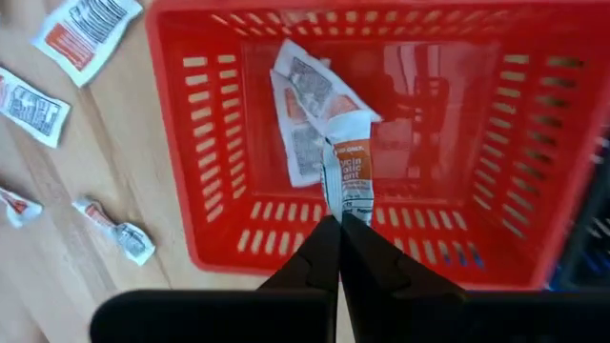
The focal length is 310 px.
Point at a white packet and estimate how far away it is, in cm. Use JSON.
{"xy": [36, 110], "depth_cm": 18.2}
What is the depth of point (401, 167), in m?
0.17
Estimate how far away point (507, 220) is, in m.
0.14
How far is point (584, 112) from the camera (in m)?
0.10
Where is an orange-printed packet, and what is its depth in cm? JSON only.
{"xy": [24, 210], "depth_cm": 21.1}
